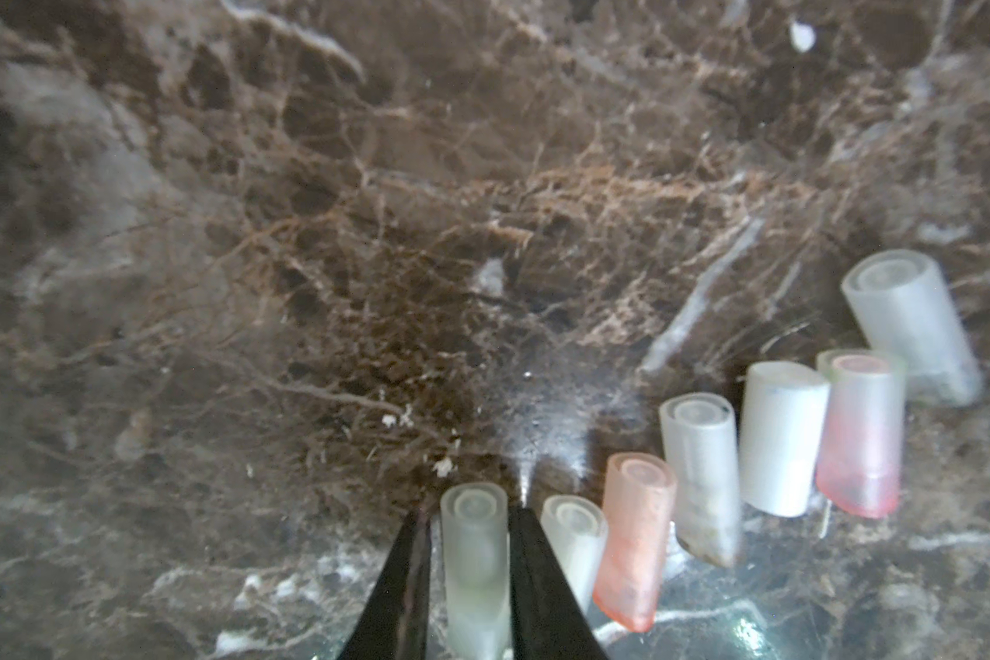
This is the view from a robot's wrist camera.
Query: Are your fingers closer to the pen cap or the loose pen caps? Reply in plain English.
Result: That would be the pen cap.
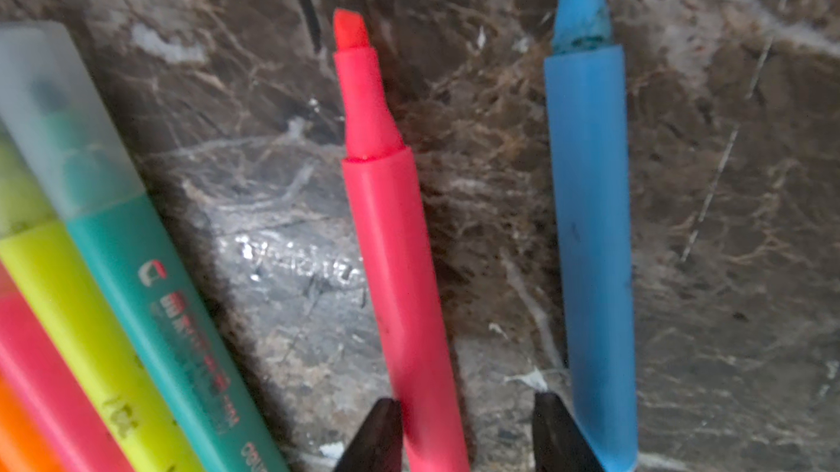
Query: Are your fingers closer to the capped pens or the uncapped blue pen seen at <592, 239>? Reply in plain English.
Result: That would be the uncapped blue pen.
